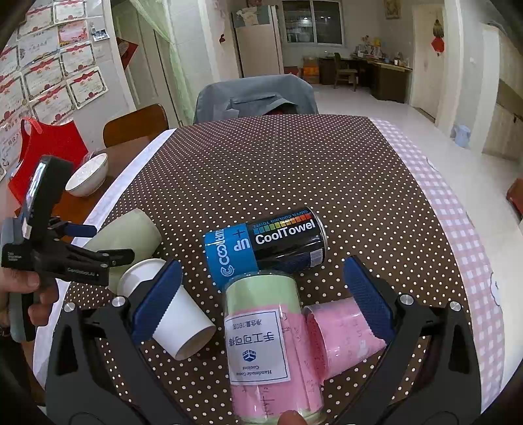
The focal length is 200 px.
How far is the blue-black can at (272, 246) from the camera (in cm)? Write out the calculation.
Physical size ≈ 10.9 cm
Edge pixels: (208, 263), (325, 233)
Apparent size = √((325 − 208)² + (263 − 233)²) = 121 px
Distance = focal length × physical size ÷ apparent size = 200 × 10.9 ÷ 121 = 18.0 cm
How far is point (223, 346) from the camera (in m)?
0.162
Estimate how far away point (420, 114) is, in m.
2.363
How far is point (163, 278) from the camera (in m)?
0.088
